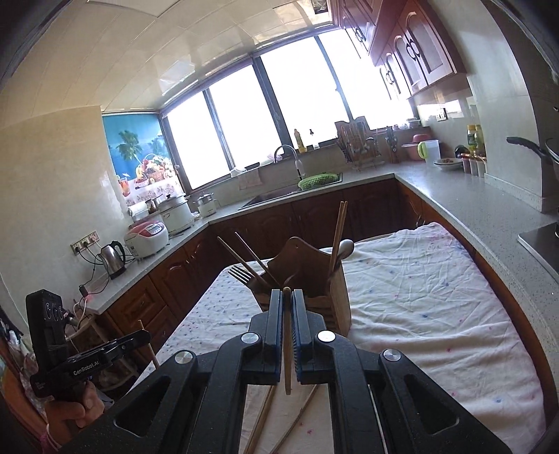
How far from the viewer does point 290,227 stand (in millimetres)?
1502

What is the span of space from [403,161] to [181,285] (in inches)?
72.47

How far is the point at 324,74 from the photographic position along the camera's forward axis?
156.7 centimetres

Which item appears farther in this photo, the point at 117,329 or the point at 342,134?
the point at 342,134

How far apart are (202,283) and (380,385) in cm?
158.9

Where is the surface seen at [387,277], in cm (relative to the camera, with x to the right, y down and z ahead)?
(23.8, 8.6, 45.0)

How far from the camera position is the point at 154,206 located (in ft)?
5.766

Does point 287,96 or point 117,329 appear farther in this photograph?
point 287,96

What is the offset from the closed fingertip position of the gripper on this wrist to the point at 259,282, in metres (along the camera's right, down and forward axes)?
(-0.044, 0.038, 0.241)

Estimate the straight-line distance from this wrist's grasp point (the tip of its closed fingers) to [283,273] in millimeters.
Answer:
262

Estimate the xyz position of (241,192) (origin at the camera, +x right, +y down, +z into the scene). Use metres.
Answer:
(-0.425, -0.465, 2.078)

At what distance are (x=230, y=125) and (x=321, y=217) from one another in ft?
4.867

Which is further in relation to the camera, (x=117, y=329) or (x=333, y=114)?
(x=333, y=114)

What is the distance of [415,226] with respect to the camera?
94.5 centimetres

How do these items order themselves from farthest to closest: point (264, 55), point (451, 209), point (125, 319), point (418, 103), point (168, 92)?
1. point (168, 92)
2. point (264, 55)
3. point (418, 103)
4. point (125, 319)
5. point (451, 209)

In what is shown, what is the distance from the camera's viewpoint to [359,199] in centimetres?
129.7

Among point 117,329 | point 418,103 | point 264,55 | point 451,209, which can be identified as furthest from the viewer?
point 264,55

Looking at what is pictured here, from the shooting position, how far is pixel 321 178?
55.62 inches

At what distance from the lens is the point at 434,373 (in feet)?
0.679

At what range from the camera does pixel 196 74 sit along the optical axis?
1.651 m

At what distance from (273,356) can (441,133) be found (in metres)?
1.854

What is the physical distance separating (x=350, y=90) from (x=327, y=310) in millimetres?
2034

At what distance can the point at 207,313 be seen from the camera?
1.823 ft

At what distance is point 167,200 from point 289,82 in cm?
157.3

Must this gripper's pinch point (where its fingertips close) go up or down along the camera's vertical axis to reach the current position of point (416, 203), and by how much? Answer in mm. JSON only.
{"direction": "up", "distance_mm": 209}

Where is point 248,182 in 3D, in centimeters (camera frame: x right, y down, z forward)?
(-33.8, -55.6, 200.8)

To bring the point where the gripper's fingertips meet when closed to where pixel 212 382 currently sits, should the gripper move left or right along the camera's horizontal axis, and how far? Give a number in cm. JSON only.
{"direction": "left", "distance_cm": 2.4}
